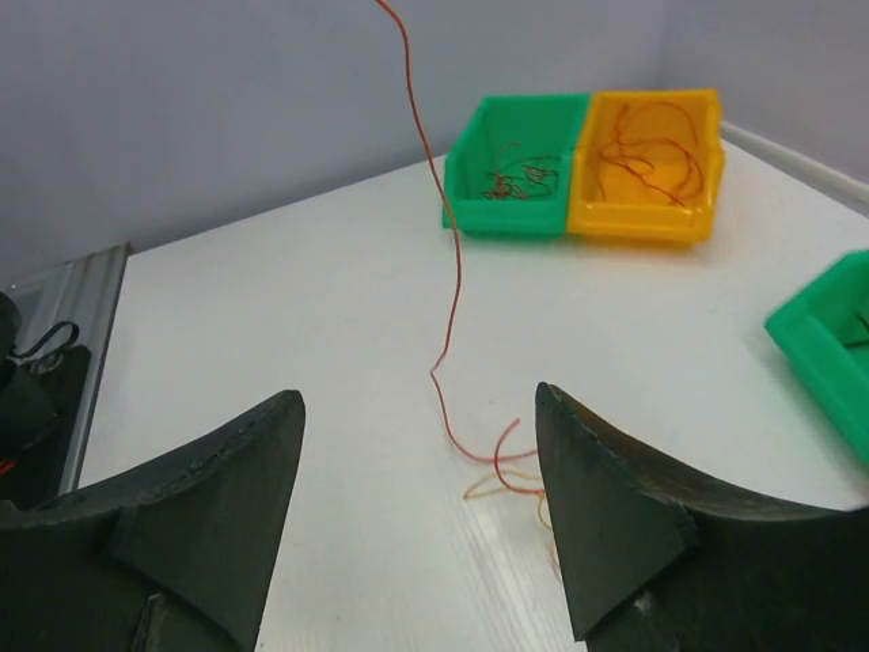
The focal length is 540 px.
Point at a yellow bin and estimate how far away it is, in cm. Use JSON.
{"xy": [649, 155], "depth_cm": 58.0}
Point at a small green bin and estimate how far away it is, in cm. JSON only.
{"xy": [520, 136], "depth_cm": 60.9}
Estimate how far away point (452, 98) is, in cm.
67.7
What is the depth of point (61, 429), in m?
0.440
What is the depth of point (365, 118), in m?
0.661
